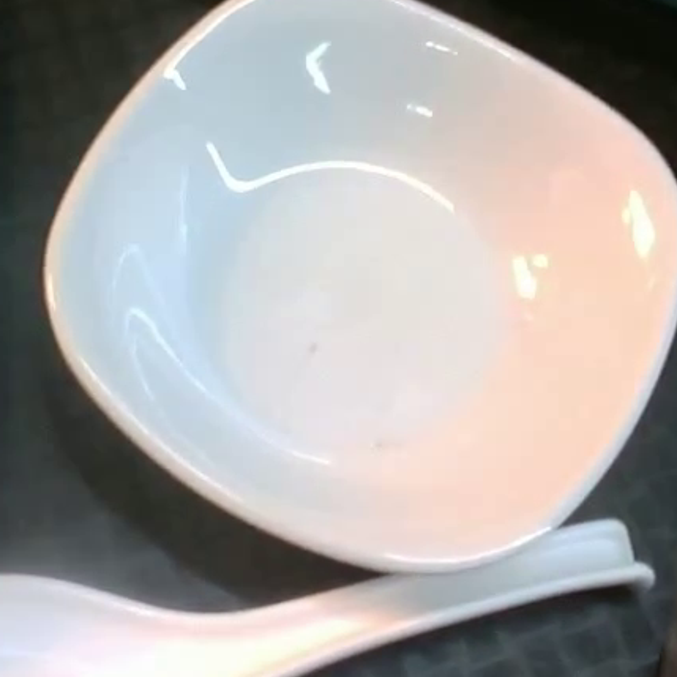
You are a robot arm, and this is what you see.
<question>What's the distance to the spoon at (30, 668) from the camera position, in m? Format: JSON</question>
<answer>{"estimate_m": 0.275}</answer>
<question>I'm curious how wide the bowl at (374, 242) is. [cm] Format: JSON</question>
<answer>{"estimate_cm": 12.9}</answer>
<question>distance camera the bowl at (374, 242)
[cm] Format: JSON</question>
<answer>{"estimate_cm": 33.4}</answer>
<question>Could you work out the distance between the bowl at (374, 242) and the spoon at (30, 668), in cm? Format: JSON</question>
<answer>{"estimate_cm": 12.4}</answer>
